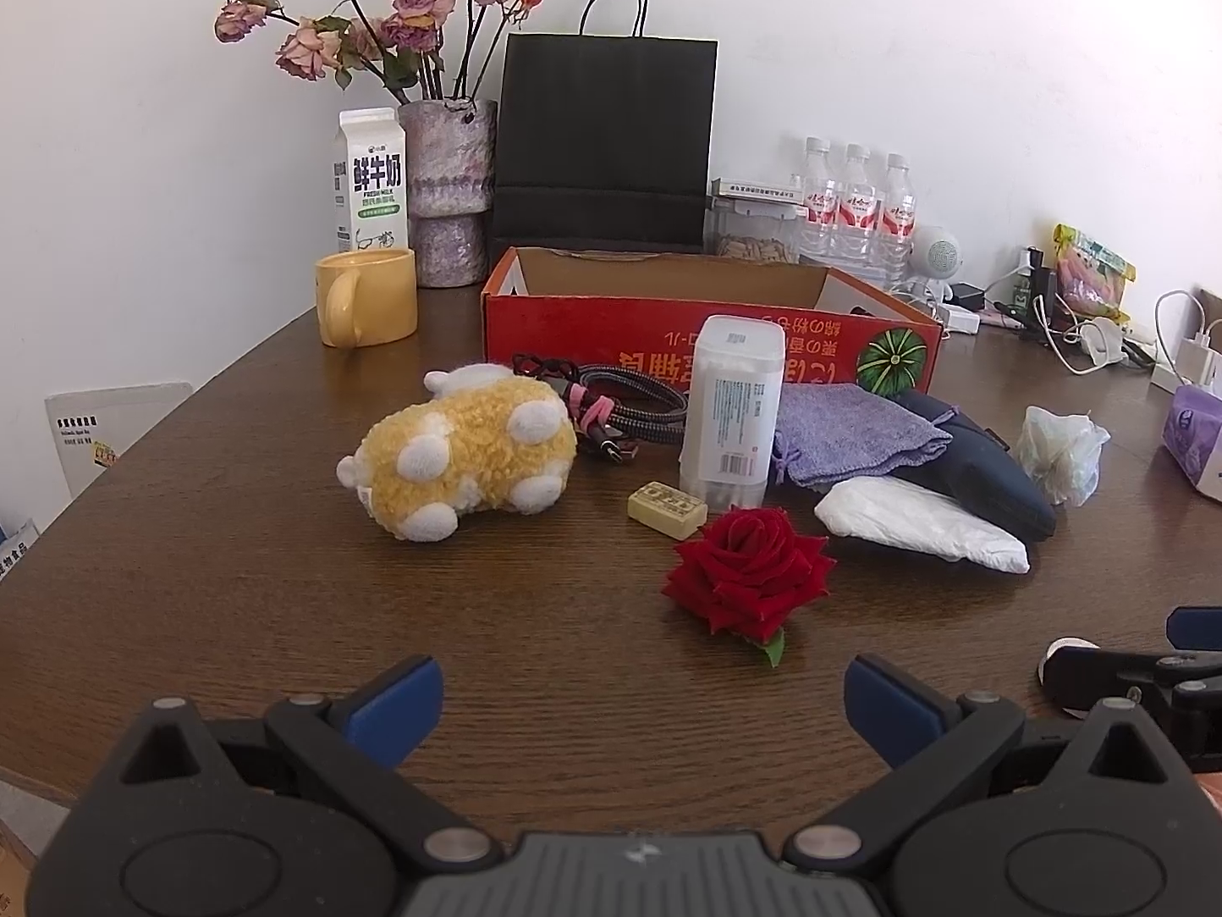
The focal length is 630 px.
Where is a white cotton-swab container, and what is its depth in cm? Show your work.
Location: (729, 410)
Opposite edges: (688, 409), (776, 421)
Size in pixels = sqrt((776 - 688)^2 + (421 - 409)^2) = 89 px
Physical size ≈ 4.0 cm
Distance = focal length * physical size / size in pixels = 630 * 4.0 / 89 = 28.3 cm
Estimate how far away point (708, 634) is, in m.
0.232
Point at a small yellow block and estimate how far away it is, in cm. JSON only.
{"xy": [668, 512], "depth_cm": 28.2}
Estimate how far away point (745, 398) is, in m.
0.272
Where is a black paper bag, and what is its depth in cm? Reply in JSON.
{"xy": [604, 151], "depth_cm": 66.0}
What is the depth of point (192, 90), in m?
0.610
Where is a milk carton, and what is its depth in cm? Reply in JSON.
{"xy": [372, 181], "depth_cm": 59.7}
